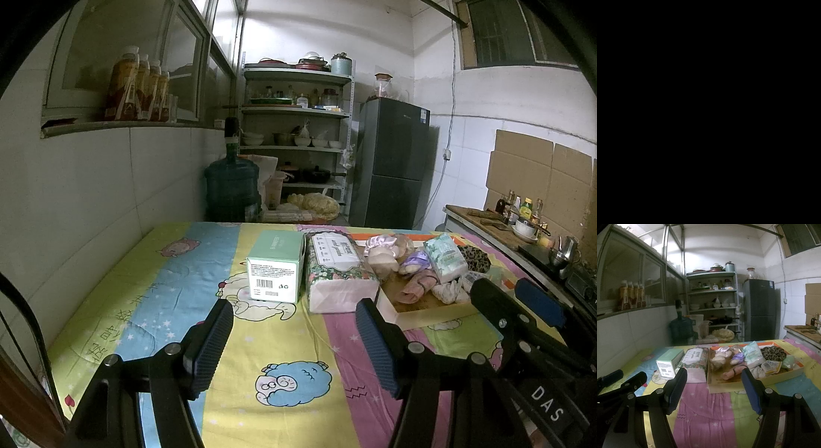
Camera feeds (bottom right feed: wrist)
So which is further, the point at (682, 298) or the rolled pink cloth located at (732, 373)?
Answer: The point at (682, 298).
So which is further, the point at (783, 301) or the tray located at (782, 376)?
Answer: The point at (783, 301).
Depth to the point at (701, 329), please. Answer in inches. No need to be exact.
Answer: 61 in.
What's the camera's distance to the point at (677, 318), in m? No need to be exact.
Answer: 1.12 m.
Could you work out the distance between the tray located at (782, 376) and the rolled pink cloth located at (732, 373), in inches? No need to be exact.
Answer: 6 in.
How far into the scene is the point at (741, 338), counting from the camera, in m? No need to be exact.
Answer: 2.32 m.
